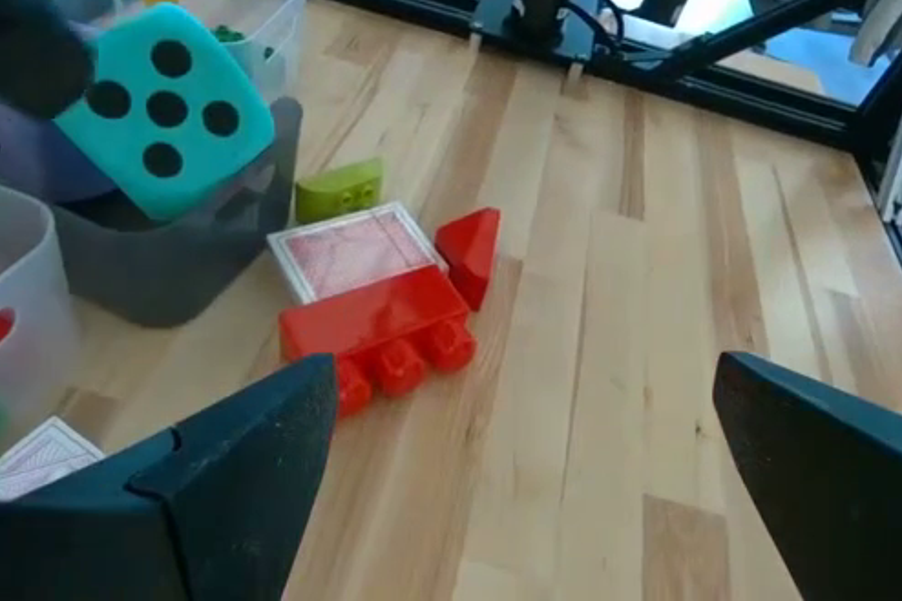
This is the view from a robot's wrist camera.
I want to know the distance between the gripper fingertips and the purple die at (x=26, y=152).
343 mm

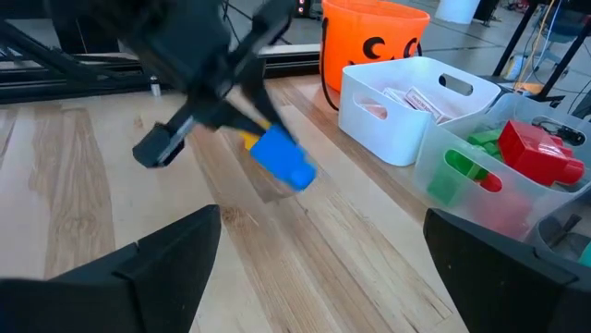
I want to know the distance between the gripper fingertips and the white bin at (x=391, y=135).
275 mm

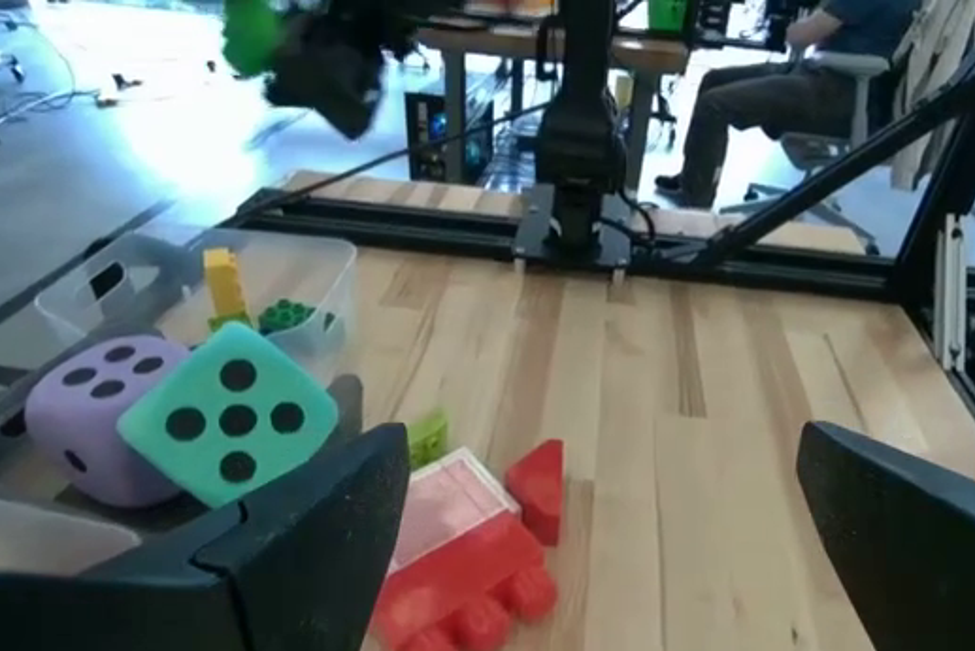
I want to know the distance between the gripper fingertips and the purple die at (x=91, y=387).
372 mm

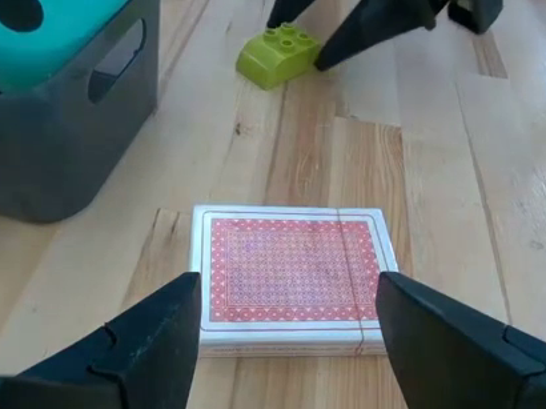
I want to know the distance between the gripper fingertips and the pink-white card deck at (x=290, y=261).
79 mm

